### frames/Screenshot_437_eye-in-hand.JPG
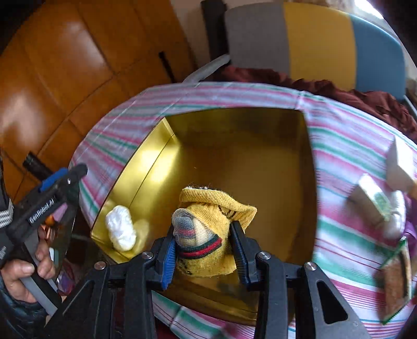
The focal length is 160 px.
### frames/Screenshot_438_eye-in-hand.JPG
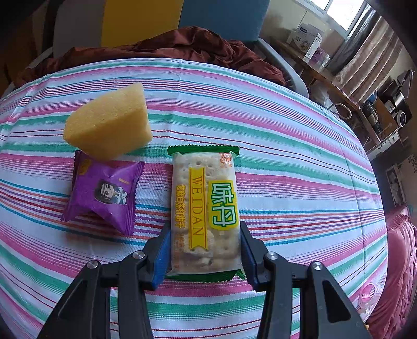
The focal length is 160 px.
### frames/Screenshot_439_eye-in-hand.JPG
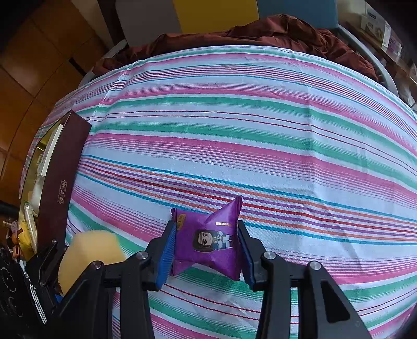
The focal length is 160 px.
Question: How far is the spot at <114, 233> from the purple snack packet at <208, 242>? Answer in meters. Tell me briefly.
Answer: About 0.111 meters.

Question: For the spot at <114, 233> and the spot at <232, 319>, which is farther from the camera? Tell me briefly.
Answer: Farther: the spot at <114, 233>

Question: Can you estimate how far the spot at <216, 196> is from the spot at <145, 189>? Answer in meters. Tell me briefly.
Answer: Close to 0.072 meters.

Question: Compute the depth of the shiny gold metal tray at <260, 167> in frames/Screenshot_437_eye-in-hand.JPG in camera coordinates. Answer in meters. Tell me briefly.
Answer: Looks like 0.230 meters.

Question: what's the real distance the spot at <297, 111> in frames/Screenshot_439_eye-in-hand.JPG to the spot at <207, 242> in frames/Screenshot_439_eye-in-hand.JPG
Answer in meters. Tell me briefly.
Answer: 0.159 meters

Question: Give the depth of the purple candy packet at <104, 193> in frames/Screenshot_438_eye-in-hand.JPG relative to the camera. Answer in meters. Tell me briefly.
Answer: About 0.090 meters from the camera.

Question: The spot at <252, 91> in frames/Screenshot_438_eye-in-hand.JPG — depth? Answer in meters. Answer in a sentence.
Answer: I'd estimate 0.222 meters.

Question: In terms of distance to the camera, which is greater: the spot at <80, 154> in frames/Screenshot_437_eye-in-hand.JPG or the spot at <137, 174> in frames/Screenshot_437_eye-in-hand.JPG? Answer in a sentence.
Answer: The spot at <80, 154> in frames/Screenshot_437_eye-in-hand.JPG is the more distant one.

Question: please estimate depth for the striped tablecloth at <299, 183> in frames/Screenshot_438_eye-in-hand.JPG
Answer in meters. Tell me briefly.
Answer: Close to 0.167 meters.

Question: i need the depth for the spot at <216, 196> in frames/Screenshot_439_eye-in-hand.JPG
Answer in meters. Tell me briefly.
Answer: Roughly 0.134 meters.

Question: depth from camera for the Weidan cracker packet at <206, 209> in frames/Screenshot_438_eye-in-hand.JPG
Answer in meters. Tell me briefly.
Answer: Roughly 0.108 meters.

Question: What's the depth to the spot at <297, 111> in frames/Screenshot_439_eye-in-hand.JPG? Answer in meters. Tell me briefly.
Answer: Looks like 0.141 meters.

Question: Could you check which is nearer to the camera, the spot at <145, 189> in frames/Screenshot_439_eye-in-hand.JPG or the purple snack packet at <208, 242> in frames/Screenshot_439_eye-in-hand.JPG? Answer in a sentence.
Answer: The purple snack packet at <208, 242> in frames/Screenshot_439_eye-in-hand.JPG sits closer.

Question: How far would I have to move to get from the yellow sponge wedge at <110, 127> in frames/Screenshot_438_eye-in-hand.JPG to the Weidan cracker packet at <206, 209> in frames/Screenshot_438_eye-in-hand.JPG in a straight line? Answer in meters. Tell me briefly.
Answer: About 0.088 meters.

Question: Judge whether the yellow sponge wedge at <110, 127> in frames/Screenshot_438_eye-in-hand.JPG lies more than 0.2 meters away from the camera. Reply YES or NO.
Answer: NO.

